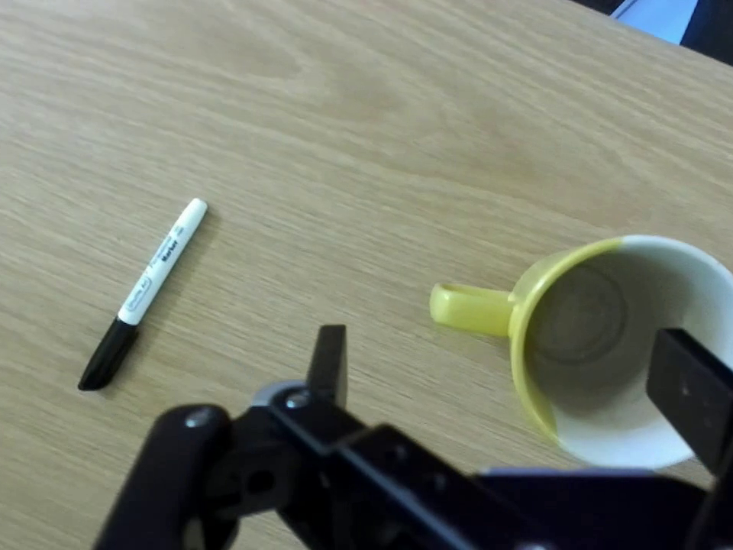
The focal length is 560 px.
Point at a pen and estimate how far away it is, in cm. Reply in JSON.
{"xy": [121, 334], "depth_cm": 32.9}
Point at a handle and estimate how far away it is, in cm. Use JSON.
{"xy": [470, 308], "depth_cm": 24.1}
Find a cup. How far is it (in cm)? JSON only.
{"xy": [633, 285], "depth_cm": 30.9}
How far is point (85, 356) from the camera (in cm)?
33.9
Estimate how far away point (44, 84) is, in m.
0.317
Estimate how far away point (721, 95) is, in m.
0.310
